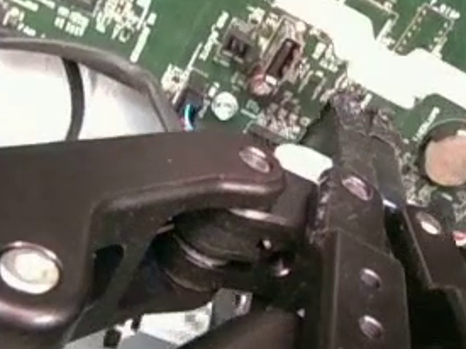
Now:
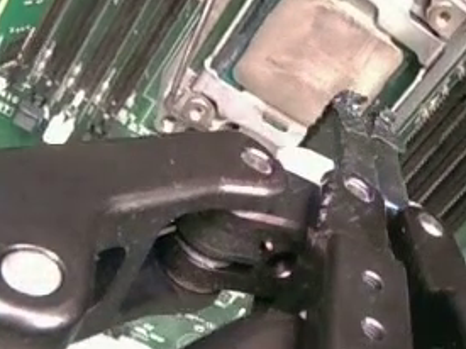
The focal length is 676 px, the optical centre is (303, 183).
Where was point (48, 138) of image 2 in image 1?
out of view
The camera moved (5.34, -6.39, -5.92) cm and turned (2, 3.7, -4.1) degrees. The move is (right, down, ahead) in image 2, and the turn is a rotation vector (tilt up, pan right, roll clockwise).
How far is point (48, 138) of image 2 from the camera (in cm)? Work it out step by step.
Match in image 1: out of view, so can't triangulate
Estimated depth ≈ 21.0 cm
